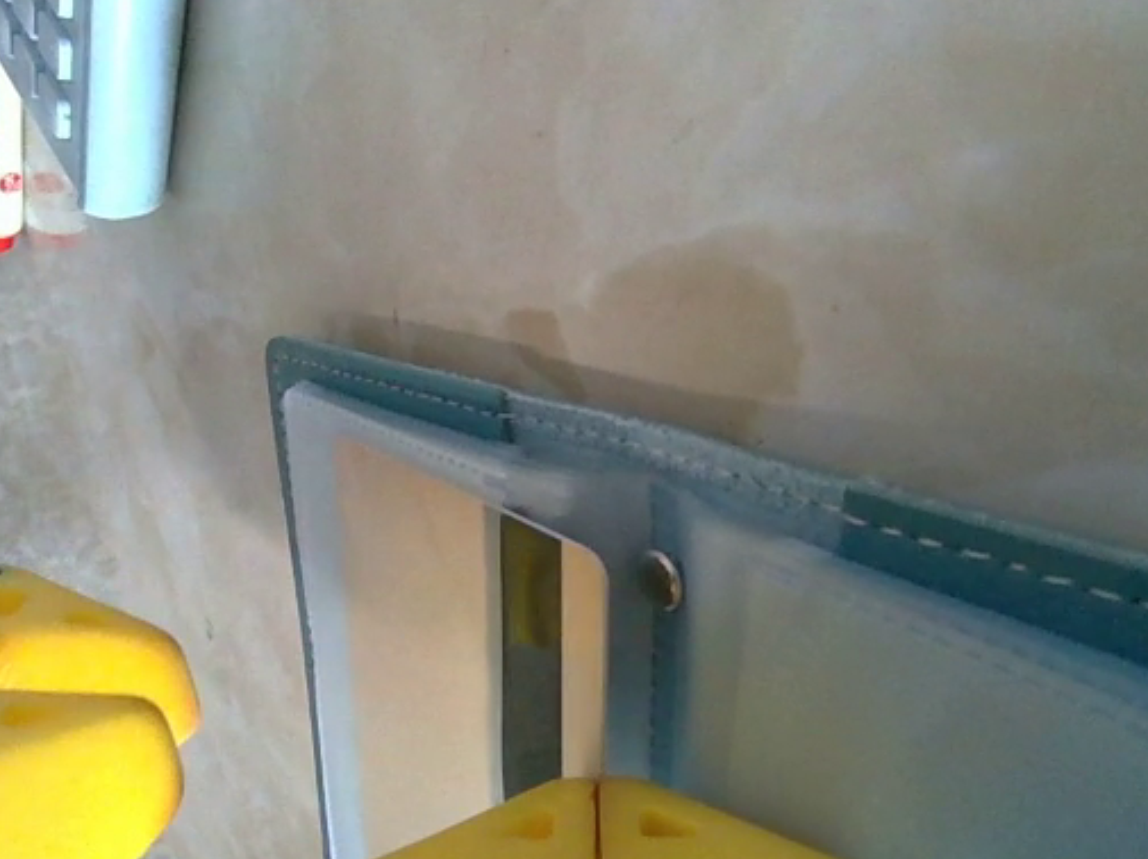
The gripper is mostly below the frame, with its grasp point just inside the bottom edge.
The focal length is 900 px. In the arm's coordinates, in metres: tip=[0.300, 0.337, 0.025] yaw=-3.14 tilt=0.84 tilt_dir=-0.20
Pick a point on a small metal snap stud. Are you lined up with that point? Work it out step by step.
Small metal snap stud: pixel (660, 578)
Spot straight below the gripper: (678, 774)
Gap right in the picture ≈ 0.003 m
Gap up in the picture ≈ 0.028 m
Picture right, in the arm's axes = (cos(yaw), sin(yaw)) = (cos(-3.14), sin(-3.14)) = (-1.000, -0.002)
Picture up, in the arm's axes = (-sin(yaw), cos(yaw)) = (0.002, -1.000)
Move = gap right × picture right + gap up × picture up = 0.003 × (-1.000, -0.002) + 0.028 × (0.002, -1.000) = (-0.003, -0.028) m
New position = tip + move = (0.300, 0.337) + (-0.003, -0.028) = (0.297, 0.309) m
Length of the move = √((-0.003)² + (-0.028)²) = 0.028 m
Lined up (within 0.02 m)? 0.028 ≥ 0.02, so no
